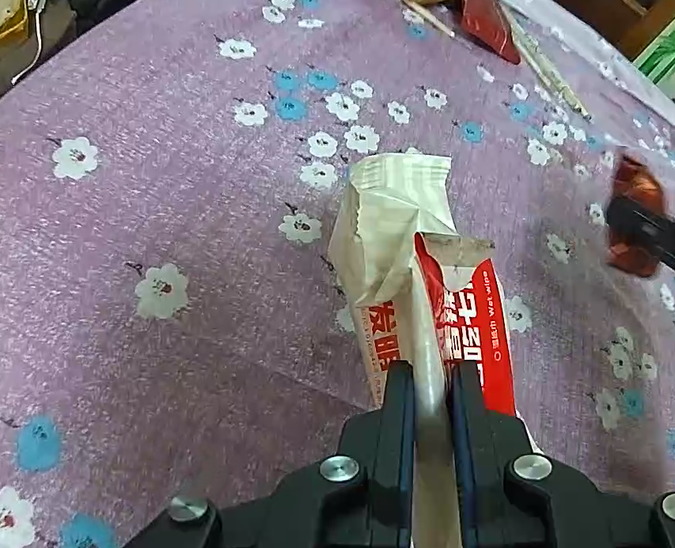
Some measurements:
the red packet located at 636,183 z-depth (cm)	23.1
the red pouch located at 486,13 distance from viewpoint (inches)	16.9
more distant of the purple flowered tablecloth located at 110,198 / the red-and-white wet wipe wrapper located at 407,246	purple flowered tablecloth
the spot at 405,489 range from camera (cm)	7.8
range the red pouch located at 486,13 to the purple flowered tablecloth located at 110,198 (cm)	41.2
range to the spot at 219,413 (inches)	7.1
